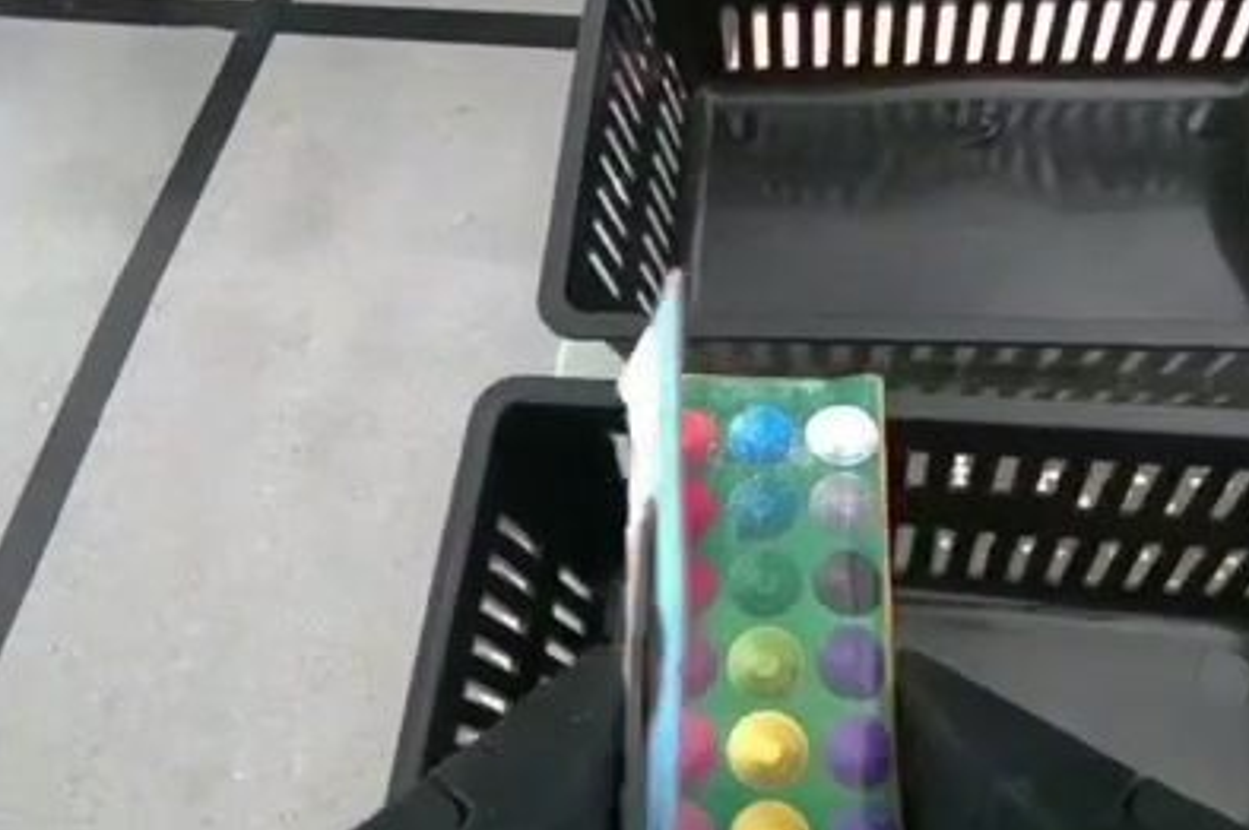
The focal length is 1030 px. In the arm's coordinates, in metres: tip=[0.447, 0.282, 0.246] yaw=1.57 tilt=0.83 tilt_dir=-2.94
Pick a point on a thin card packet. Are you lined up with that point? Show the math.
Thin card packet: at (771, 708)
Where the gripper would land, going straight down: (760, 704)
Gap right in the picture ≈ 0.003 m
Gap up in the picture ≈ -0.005 m
Picture right, in the arm's axes = (cos(yaw), sin(yaw)) = (cos(1.57), sin(1.57)) = (0.001, 1.000)
Picture up, in the arm's axes = (-sin(yaw), cos(yaw)) = (-1.000, 0.001)
Move = gap right × picture right + gap up × picture up = 0.003 × (0.001, 1.000) + (-0.005) × (-1.000, 0.001) = (0.005, 0.003) m
Goal = tip + move = (0.447, 0.282) + (0.005, 0.003) = (0.452, 0.285) m
Length of the move = √(0.005² + 0.003²) = 0.006 m
Lined up (within 0.02 m)? 0.006 < 0.02, so yes
